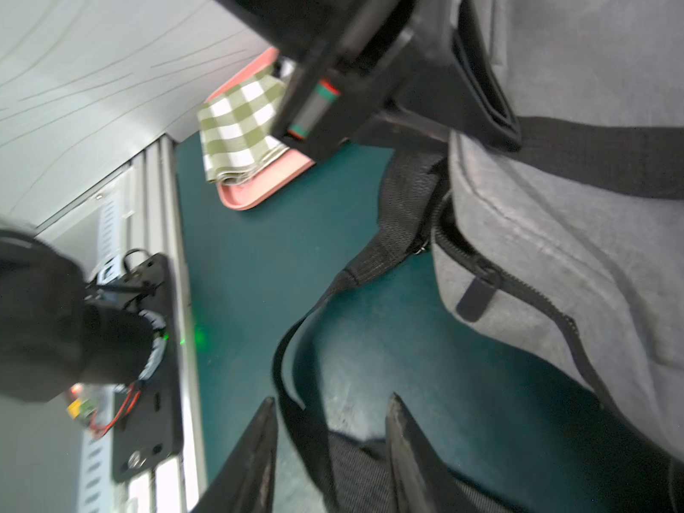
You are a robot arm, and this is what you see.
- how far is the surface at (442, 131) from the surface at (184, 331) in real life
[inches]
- around 11.1 inches
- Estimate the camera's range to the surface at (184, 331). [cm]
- around 28.1 centimeters
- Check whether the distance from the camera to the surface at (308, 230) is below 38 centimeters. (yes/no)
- yes
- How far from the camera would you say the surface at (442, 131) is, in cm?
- around 12.3 centimeters
